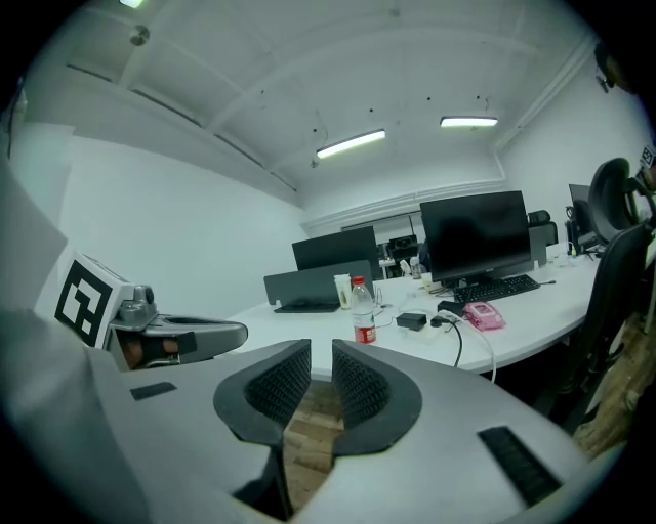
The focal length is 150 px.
The distance between the camera and the spot at 306,292 comes out to 1.0 metres.
The depth of the spot at 440,155 is 2.5 metres.
Between the spot at 228,299 and the spot at 360,151, the one that comes first in depth is the spot at 228,299.
Of the two, the spot at 230,312 and the spot at 289,316, the farther is the spot at 230,312.
distance from the spot at 362,188 to the spot at 440,155 is roughly 2.0 metres
